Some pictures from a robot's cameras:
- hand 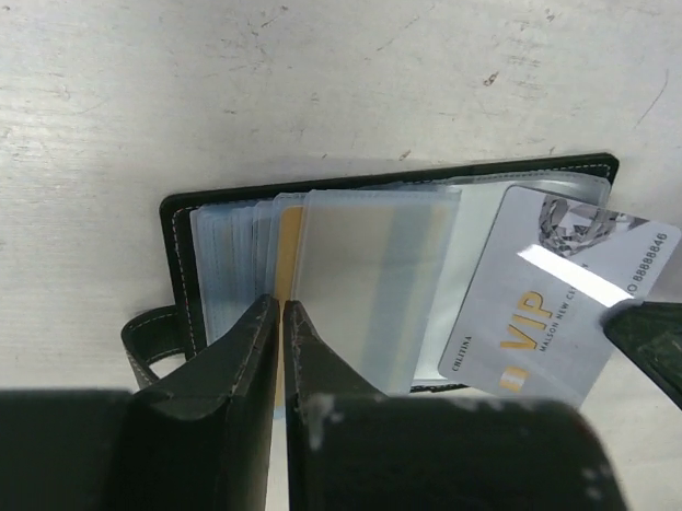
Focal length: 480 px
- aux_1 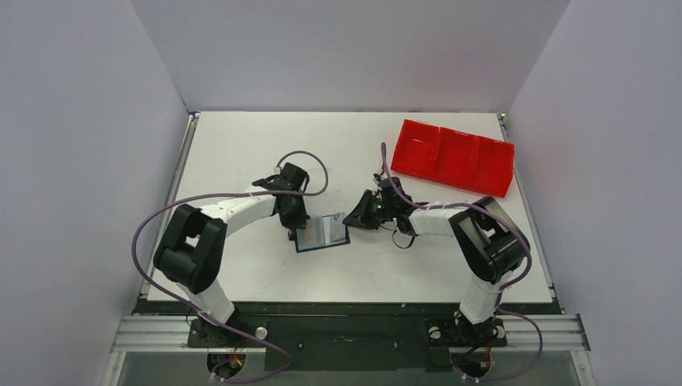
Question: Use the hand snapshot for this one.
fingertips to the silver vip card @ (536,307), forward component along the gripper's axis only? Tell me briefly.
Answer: 1.5 cm in the pointing direction.

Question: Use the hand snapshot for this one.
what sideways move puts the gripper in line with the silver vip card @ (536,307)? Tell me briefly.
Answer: Best guess: 9.4 cm to the right.

